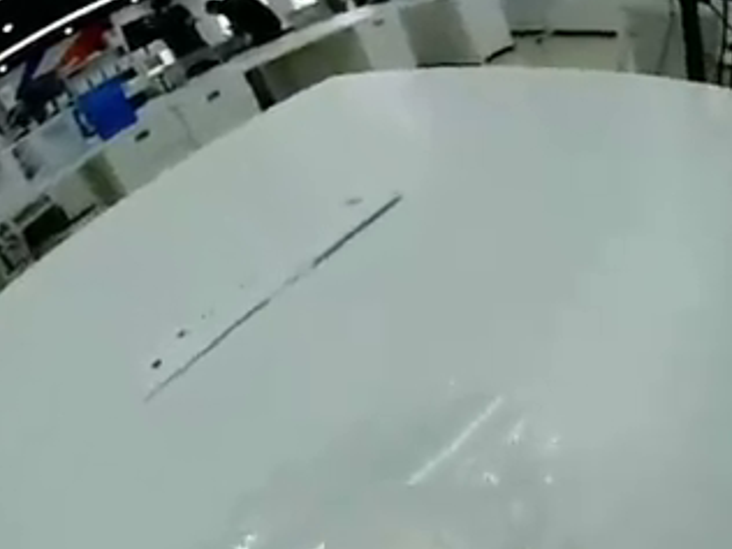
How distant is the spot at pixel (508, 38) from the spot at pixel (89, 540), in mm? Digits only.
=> 5015
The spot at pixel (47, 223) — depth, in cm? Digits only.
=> 358.9
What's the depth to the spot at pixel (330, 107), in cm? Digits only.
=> 86.5
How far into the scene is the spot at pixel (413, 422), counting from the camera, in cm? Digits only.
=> 25.0
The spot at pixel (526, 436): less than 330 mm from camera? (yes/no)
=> yes
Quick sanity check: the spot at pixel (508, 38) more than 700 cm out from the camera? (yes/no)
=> no
